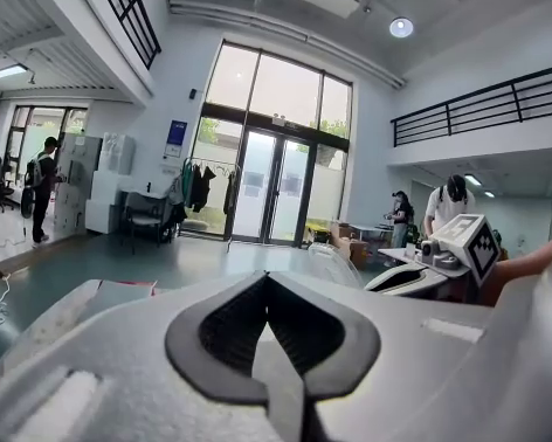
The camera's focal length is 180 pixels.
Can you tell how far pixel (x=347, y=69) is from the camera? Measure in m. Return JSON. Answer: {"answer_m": 3.34}
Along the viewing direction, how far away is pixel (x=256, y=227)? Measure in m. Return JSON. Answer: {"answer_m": 3.72}
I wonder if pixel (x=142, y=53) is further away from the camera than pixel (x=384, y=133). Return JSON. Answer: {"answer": false}
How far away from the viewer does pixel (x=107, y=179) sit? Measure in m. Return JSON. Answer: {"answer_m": 2.03}
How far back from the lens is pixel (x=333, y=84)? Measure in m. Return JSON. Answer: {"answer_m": 3.62}
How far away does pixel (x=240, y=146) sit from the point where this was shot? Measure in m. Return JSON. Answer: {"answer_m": 3.25}
